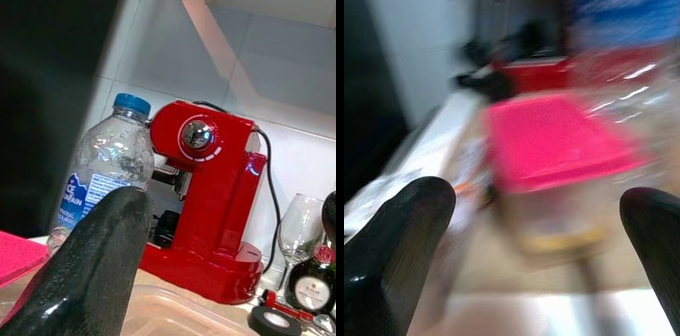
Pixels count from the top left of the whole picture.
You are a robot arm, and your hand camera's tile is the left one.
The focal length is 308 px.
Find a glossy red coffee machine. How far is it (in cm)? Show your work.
Location: (213, 203)
Endpoints: (200, 295), (212, 109)
Span in pixels = √((212 - 200)² + (295 - 109)²) = 186 px
Real span ≈ 28.8 cm
Depth = focal length × real span / span in pixels = 308 × 28.8 / 186 = 47.7 cm
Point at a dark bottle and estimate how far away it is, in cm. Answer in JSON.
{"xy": [316, 284], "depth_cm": 52.2}
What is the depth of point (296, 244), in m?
0.539
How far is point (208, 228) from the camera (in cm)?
47.8
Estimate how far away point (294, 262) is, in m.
0.526
